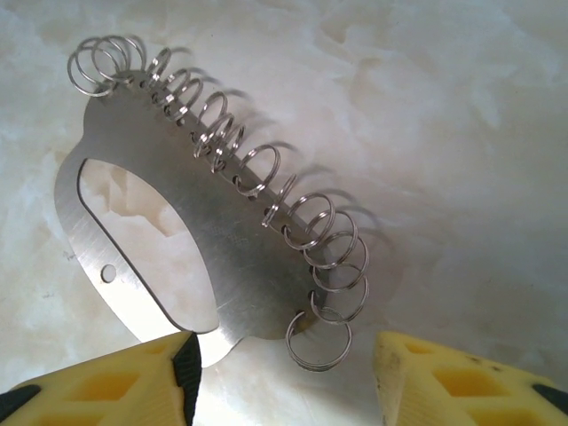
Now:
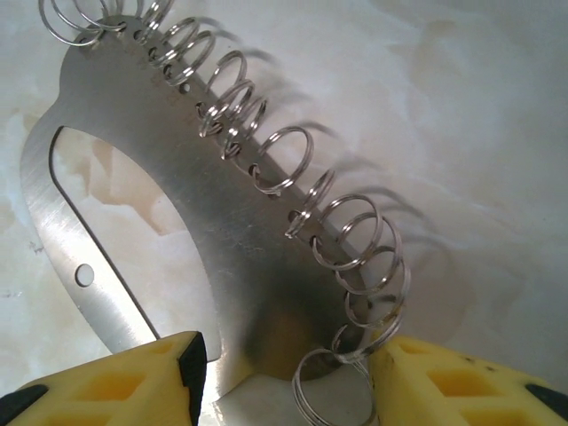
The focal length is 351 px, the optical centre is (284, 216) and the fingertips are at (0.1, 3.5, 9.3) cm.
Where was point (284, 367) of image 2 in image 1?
[269, 329]
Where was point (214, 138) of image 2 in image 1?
[205, 157]
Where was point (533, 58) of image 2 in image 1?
[439, 80]
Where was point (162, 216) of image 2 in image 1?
[168, 222]
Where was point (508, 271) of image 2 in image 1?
[431, 239]
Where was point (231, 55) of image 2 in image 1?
[215, 95]
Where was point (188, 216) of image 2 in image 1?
[188, 220]
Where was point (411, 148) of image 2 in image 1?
[354, 154]
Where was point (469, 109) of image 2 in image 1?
[395, 121]
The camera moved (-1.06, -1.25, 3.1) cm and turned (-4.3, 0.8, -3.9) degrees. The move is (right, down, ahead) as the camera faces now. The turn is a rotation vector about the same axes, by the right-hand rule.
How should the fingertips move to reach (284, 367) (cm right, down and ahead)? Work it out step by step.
In image 1: (269, 329)
Lens distortion: small
With the camera's turn undone = (269, 329) rotated by (4.3, -0.8, 3.9) degrees = (258, 299)
Parallax in y = 299 - 367 = -68 px
Pixels from centre = 299 - 216 = 83 px
Depth = (focal length * move down - pixels from centre * move ahead) / parallax = (351 * (-1.25) - 83 * 3.1) / (-68) = (-438.75 - 257.3) / (-68) = -696.05 / (-68) = 10.2 cm
Right of the camera = (x - centre x) * depth / focal length = (284 - 284) * 10.2 / 351 = 0.0 cm
Down from the camera = (y - centre y) * depth / focal length = (367 - 216) * 10.2 / 351 = 4.4 cm
From the fingertips = (right, down, depth) - fingertips = (0.0, 4.4, 10.2) - (0.1, 3.5, 9.3) = (-0.1, 0.9, 0.9) cm
Between the fingers? maybe
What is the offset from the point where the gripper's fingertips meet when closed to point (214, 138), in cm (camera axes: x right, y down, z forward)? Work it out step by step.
In image 1: (205, 157)
Lens distortion: small
With the camera's turn undone = (205, 157) rotated by (4.3, -0.8, 3.9) degrees = (204, 124)
Parallax in y = 124 - 138 = -14 px
Pixels from centre = 124 - 216 = -92 px
Depth = (focal length * move down - pixels from centre * move ahead) / parallax = (351 * (-1.25) - (-92) * 3.1) / (-14) = (-438.75 - (-285.2)) / (-14) = -153.55 / (-14) = 11.0 cm
Right of the camera = (x - centre x) * depth / focal length = (214 - 284) * 11.0 / 351 = -2.2 cm
Down from the camera = (y - centre y) * depth / focal length = (138 - 216) * 11.0 / 351 = -2.4 cm
From the fingertips = (right, down, depth) - fingertips = (-2.2, -2.4, 11.0) - (0.1, 3.5, 9.3) = (-2.3, -5.9, 1.7) cm
Between the fingers? no
